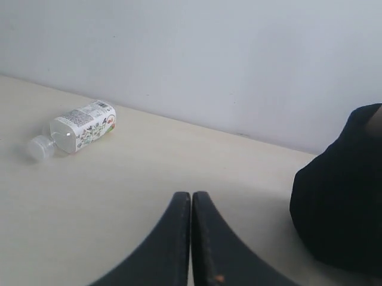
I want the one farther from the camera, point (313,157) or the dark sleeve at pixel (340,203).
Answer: point (313,157)
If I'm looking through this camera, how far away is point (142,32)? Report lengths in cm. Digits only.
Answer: 64.1
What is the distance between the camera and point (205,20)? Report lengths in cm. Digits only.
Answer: 60.8
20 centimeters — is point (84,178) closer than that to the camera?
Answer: No
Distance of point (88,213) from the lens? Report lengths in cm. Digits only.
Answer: 45.0
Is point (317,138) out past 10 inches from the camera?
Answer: Yes
